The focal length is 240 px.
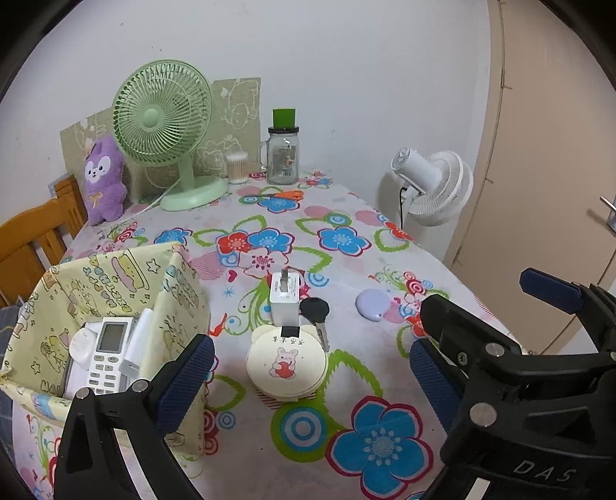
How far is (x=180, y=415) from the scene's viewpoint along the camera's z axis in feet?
0.23

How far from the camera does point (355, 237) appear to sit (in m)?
0.38

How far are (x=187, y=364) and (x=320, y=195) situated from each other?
0.47 m

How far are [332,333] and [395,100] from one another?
0.81m

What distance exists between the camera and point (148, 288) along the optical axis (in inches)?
7.51

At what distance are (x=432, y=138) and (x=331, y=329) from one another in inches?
36.64

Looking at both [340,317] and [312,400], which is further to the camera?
[340,317]

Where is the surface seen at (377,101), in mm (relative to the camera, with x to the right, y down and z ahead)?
(222, -551, 614)

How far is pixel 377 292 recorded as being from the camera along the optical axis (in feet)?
0.89

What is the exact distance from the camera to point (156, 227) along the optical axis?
0.39m

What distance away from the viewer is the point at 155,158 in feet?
1.14

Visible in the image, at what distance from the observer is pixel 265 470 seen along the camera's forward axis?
0.421 feet

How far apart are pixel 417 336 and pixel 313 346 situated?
0.371ft

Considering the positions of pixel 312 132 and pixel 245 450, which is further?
pixel 312 132

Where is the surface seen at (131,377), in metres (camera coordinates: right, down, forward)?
(-0.162, 0.098, 0.152)

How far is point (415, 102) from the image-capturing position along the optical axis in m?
0.65

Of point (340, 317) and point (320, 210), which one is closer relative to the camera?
point (340, 317)

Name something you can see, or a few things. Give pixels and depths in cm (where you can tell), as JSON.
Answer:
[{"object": "green desk fan", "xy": [161, 115], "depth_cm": 28.1}, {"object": "yellow fabric basket", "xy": [181, 304], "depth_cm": 15.7}, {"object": "white remote", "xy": [107, 354]}, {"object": "wooden chair", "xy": [34, 238]}, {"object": "green lid", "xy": [283, 118], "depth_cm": 45.1}, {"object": "black key", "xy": [315, 309], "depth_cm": 25.1}]
